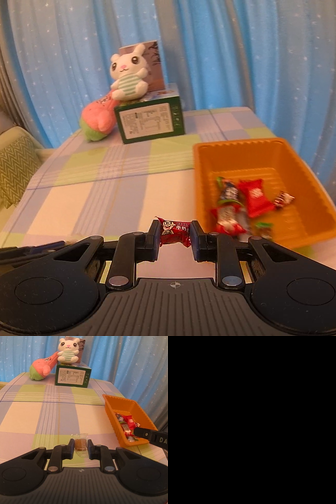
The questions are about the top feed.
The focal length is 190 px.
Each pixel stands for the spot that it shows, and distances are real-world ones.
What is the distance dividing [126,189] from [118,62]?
40.1 centimetres

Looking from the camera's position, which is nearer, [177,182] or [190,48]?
[177,182]

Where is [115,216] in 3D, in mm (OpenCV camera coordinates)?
(-105, 96, 372)

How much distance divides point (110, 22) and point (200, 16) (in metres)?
0.421

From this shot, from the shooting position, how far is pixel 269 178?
37.9 cm

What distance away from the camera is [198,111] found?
76.2 centimetres

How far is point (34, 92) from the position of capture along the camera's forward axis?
108.9 cm

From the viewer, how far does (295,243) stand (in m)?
0.187

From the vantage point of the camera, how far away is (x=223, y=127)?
60.6cm

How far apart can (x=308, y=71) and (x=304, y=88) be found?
79 millimetres

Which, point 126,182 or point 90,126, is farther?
point 90,126

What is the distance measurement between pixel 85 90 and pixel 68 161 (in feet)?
1.820

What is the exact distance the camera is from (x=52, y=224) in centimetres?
37.5

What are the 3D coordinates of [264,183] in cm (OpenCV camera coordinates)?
(20.2, 3.0, 37.1)

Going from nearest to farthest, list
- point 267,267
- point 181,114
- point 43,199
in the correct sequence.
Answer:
point 267,267 < point 43,199 < point 181,114

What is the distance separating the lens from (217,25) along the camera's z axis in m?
0.636

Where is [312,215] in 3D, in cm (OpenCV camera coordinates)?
(23.6, 7.5, 24.8)

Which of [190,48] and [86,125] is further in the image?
[190,48]

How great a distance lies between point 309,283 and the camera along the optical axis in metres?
0.044

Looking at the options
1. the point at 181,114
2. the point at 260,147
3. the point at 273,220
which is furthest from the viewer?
the point at 181,114

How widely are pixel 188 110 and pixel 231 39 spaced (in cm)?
36.8

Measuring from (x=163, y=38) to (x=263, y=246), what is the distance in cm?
80.6

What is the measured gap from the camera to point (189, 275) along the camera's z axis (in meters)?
0.249
